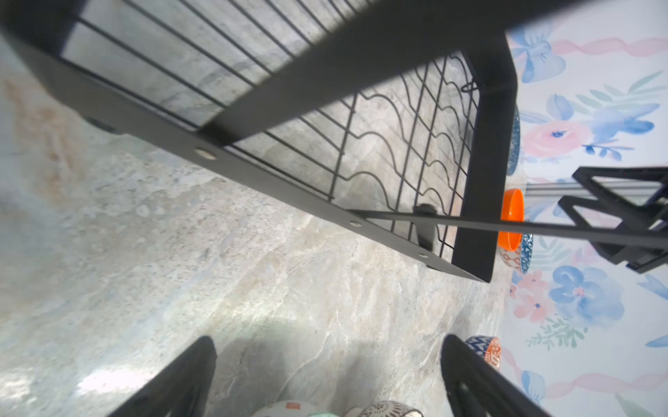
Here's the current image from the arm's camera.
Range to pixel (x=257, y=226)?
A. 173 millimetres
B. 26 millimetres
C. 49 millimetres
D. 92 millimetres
A
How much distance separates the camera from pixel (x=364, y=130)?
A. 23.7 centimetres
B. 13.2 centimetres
A
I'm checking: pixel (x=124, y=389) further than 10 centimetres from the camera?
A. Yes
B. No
A
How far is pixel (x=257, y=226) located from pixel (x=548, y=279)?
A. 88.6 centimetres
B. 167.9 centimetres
A
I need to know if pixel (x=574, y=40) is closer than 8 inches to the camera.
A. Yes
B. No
B
